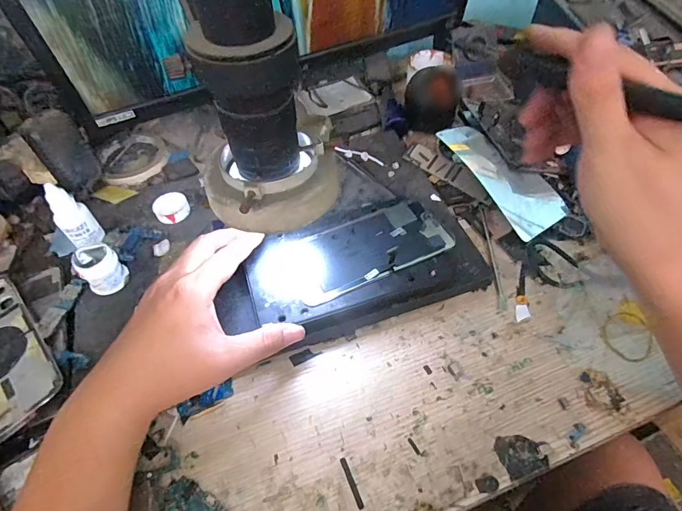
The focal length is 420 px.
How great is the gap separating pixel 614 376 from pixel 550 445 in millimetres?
87

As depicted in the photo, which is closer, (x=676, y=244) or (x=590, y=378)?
(x=676, y=244)

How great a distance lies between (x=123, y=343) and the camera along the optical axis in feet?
1.00

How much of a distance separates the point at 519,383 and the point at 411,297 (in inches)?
4.51

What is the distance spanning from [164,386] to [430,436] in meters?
0.20

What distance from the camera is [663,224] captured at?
8.73 inches

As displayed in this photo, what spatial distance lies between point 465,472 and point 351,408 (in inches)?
3.87

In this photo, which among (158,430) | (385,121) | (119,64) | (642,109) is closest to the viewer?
(642,109)

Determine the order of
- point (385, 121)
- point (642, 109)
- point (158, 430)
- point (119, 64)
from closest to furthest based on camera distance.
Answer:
point (642, 109)
point (158, 430)
point (119, 64)
point (385, 121)

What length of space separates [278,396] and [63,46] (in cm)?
37.1

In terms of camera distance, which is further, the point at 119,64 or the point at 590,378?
the point at 119,64

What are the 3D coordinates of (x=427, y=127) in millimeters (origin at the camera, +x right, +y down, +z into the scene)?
(116, -171, 552)

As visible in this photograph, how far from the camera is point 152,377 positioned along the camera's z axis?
0.29 metres

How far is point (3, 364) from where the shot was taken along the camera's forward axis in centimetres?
34.9

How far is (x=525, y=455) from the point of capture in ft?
1.02

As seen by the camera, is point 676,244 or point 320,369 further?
point 320,369

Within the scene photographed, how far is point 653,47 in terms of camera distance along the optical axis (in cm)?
37.1

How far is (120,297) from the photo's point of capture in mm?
389

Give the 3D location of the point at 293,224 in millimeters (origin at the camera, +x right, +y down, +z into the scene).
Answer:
(-31, -21, 279)

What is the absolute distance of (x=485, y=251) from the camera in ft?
1.41

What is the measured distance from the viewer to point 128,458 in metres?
0.28

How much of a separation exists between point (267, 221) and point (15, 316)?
0.27m

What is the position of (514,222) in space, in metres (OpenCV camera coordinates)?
(0.179, -0.034, 0.422)
